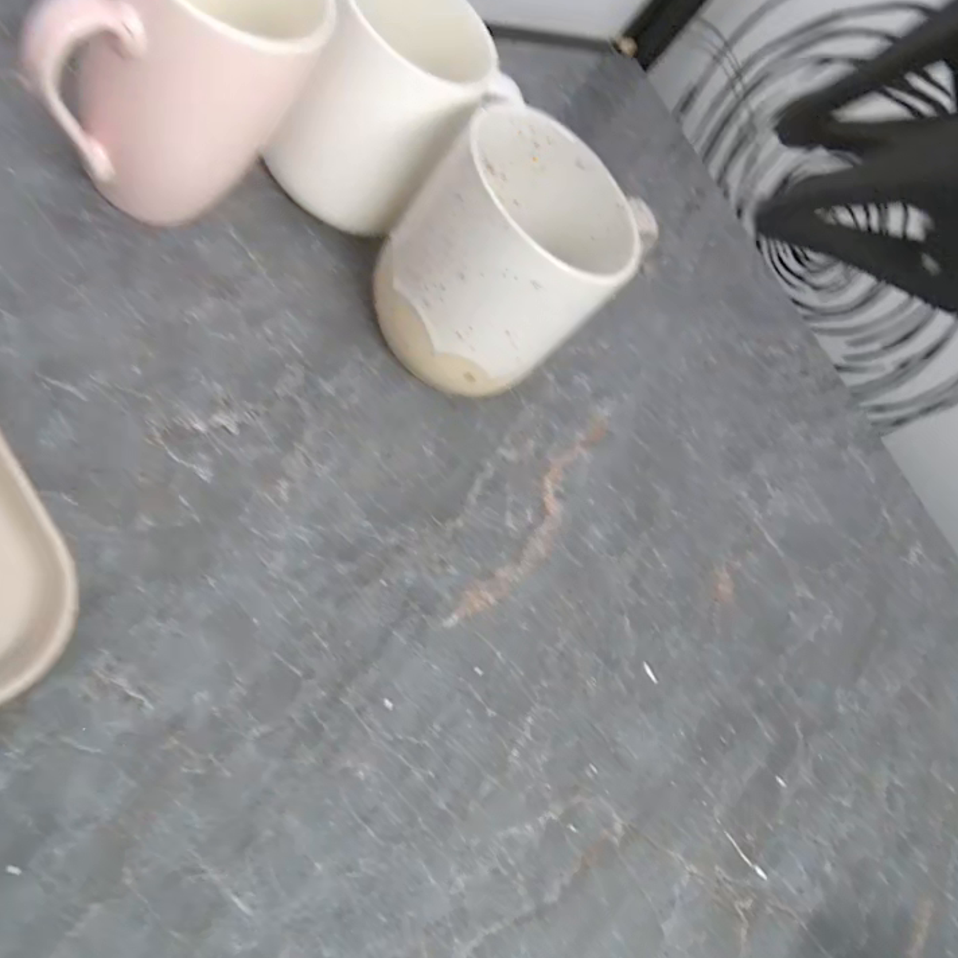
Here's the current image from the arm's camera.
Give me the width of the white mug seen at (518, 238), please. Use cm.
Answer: 8.5
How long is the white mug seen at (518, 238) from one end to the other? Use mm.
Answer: 123
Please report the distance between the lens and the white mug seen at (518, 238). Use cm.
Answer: 34.6
